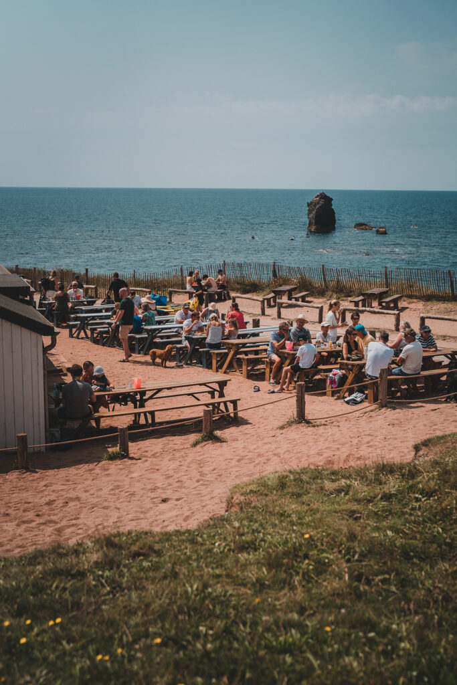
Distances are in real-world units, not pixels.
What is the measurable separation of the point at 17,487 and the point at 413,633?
533cm

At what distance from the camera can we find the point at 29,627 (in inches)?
161

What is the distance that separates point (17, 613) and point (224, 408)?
21.7 ft

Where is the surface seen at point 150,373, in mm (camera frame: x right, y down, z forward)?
(-1750, 701, 13102)

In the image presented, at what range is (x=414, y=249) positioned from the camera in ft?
207

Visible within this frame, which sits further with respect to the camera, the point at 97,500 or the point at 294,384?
the point at 294,384

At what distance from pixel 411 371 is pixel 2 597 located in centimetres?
785

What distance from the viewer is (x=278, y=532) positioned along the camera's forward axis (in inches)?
211

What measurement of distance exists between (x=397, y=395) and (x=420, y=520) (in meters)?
5.65

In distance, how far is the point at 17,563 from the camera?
5176mm

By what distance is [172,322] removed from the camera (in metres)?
17.3

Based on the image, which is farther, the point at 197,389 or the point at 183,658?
the point at 197,389

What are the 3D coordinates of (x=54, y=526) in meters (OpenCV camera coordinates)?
(-1.91, 2.02, 6.39)

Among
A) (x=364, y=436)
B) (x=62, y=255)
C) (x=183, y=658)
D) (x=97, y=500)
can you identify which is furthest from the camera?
(x=62, y=255)

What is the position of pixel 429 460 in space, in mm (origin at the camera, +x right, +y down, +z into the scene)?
(2339, 1372, 6750)

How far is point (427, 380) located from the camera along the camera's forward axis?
10.9 m

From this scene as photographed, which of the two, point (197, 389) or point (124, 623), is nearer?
point (124, 623)

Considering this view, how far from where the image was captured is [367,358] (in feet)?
33.9

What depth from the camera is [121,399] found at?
35.0ft

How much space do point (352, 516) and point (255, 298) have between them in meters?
17.3

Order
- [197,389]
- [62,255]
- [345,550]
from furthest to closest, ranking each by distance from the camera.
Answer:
1. [62,255]
2. [197,389]
3. [345,550]

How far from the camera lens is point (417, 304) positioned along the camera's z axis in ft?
74.0

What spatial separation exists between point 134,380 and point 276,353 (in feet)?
11.2
